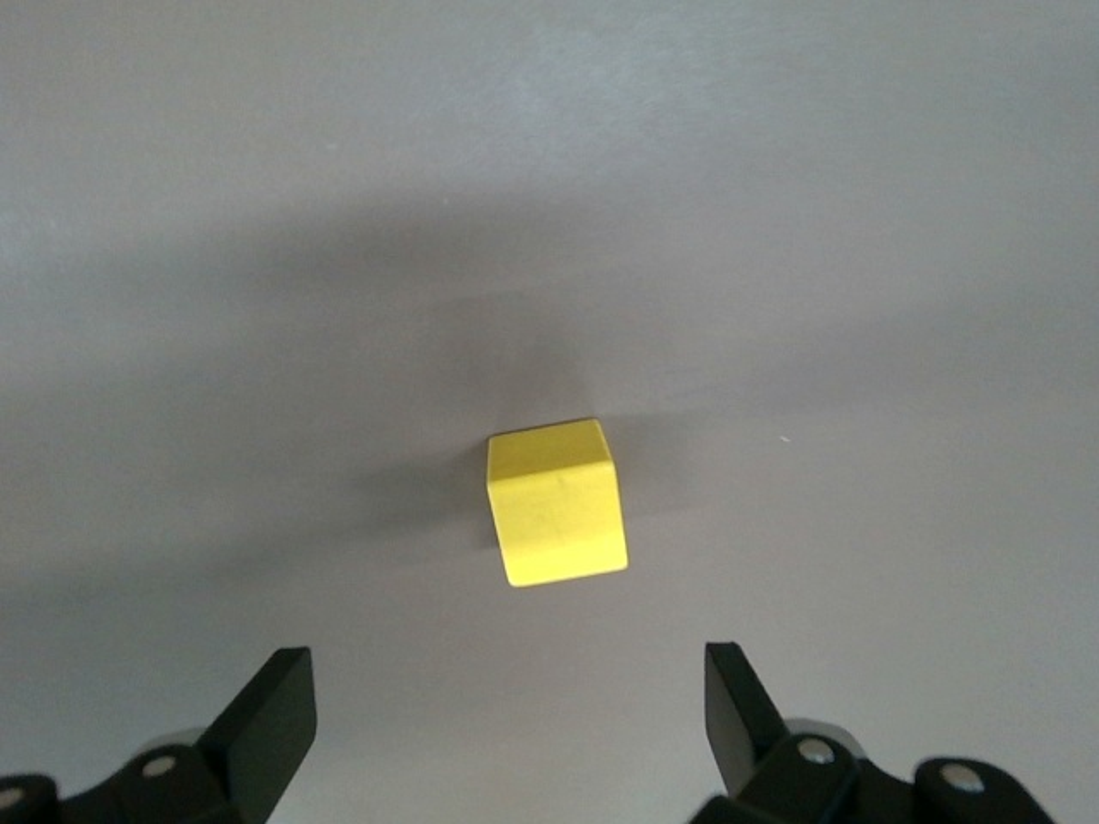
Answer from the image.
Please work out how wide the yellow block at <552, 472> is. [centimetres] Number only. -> 4.9
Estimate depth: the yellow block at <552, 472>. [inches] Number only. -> 10.1
